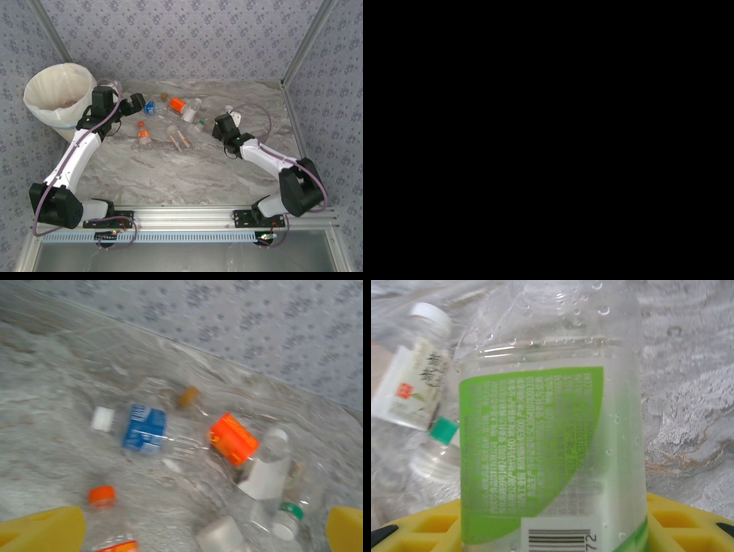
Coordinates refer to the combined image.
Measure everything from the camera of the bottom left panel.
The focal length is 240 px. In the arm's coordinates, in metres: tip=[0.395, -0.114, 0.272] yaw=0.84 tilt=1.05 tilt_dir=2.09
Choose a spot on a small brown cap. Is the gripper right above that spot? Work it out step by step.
Small brown cap: pixel (189, 395)
Going straight down, the gripper lands at: (109, 549)
Offset right in the picture ≈ 0.083 m
Offset up in the picture ≈ 0.228 m
Picture right, in the arm's axes = (cos(yaw), sin(yaw)) = (cos(0.84), sin(0.84)) = (0.667, 0.745)
Picture up, in the arm's axes = (-sin(yaw), cos(yaw)) = (-0.745, 0.667)
Move = offset right × picture right + offset up × picture up = 0.083 × (0.667, 0.745) + 0.228 × (-0.745, 0.667) = (-0.114, 0.214) m
Target = tip + move = (0.395, -0.114) + (-0.114, 0.214) = (0.281, 0.100) m
Distance to move = √((-0.114)² + 0.214²) = 0.242 m
Lined up (within 0.02 m)? 0.242 ≥ 0.02, so no
